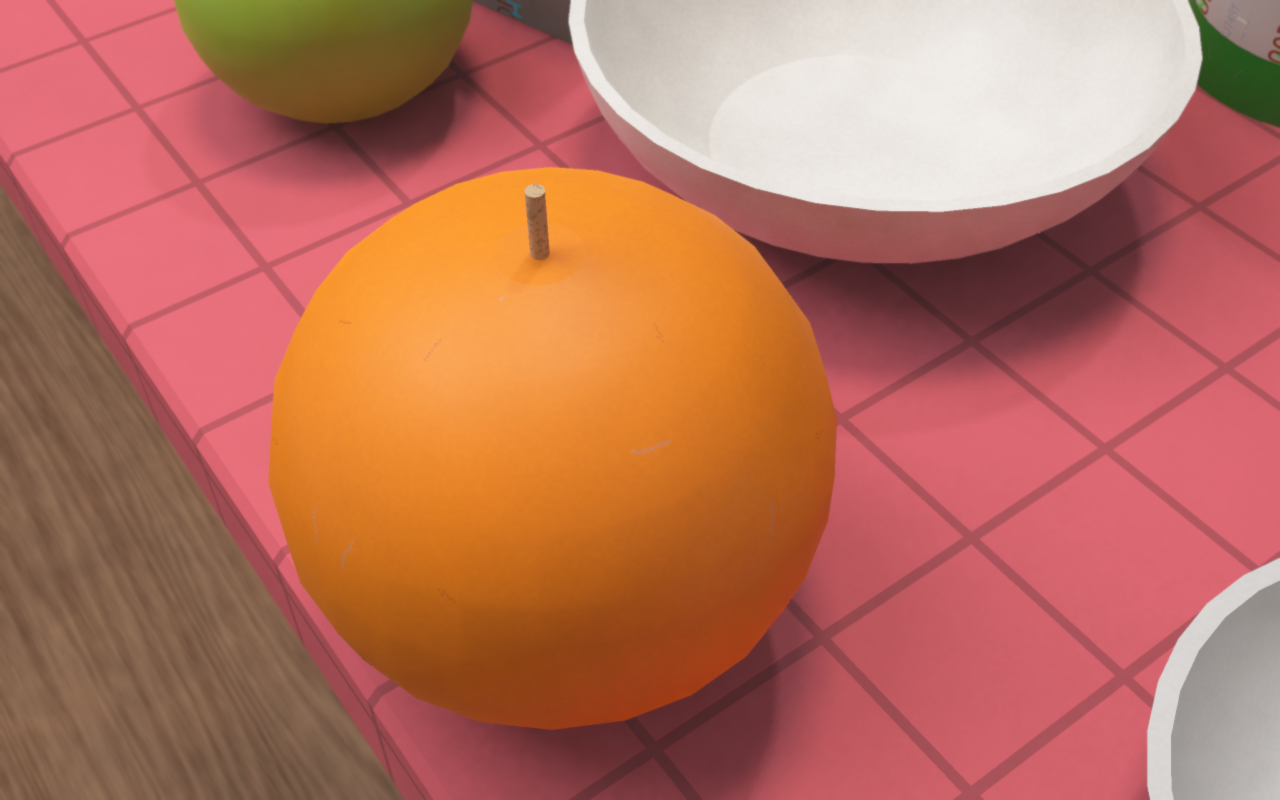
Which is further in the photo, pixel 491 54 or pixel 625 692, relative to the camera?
pixel 491 54

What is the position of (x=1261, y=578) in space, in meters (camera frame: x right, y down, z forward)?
(0.090, 0.026, 0.202)

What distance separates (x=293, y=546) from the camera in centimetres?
18.6

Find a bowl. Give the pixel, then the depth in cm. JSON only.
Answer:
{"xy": [889, 111], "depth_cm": 31.3}

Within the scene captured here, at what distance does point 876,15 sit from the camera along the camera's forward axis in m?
0.329

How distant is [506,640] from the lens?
0.172m

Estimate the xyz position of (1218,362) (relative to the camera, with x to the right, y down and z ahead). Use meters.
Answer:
(0.110, -0.007, 0.266)

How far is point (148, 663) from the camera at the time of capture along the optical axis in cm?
125.7

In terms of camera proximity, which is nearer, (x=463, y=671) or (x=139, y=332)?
(x=463, y=671)

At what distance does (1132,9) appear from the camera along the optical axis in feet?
0.968

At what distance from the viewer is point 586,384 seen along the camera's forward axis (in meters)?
0.167

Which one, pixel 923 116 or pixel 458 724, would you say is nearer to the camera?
pixel 458 724

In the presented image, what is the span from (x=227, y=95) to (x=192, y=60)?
1.8cm

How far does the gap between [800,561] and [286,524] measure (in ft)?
0.226

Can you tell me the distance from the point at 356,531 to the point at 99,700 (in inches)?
46.20

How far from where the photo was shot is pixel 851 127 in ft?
1.015

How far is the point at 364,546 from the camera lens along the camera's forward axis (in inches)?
6.80

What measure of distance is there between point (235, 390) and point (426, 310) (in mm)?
104
